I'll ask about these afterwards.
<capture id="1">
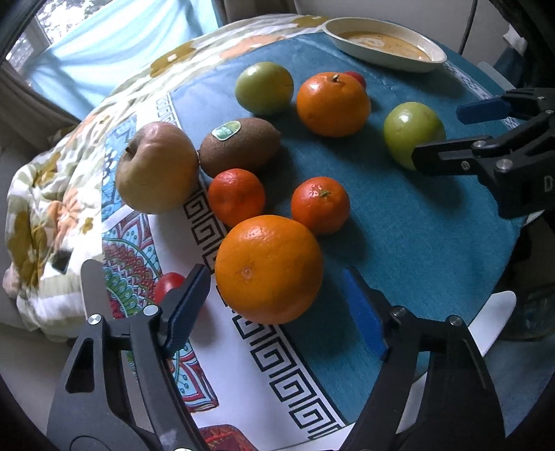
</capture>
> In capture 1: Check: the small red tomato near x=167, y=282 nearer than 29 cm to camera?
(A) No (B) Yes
(B) Yes
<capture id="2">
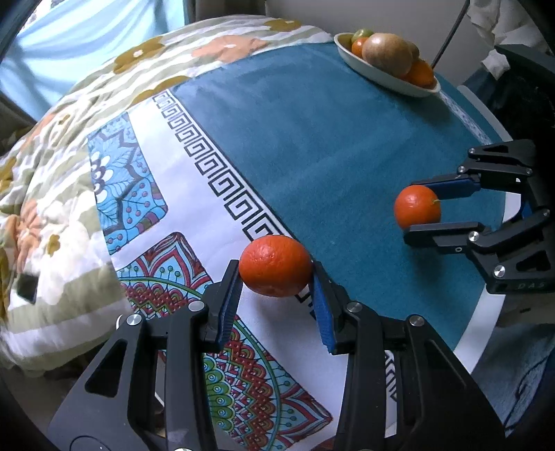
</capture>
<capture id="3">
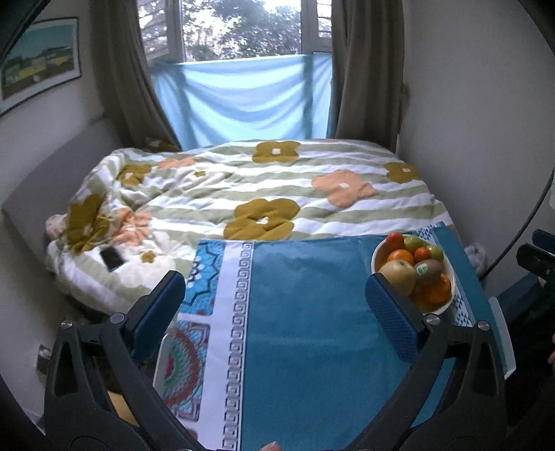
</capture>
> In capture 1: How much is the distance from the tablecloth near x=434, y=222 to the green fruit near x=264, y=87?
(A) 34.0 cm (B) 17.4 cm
(B) 17.4 cm
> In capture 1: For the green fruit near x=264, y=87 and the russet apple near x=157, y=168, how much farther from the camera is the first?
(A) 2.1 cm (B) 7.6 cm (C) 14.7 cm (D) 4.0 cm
(D) 4.0 cm
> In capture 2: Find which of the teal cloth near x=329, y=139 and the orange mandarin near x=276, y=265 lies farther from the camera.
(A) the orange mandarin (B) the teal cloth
(B) the teal cloth
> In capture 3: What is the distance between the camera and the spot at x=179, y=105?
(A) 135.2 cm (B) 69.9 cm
(A) 135.2 cm
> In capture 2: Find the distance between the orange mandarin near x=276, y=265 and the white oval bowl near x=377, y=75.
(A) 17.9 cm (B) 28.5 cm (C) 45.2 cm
(B) 28.5 cm
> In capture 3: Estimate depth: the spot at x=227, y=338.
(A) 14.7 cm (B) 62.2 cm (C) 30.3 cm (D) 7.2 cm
(C) 30.3 cm
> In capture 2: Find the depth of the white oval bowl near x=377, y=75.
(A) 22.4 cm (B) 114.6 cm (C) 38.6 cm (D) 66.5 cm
(A) 22.4 cm
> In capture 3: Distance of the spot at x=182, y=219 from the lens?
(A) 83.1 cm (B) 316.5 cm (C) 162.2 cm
(A) 83.1 cm
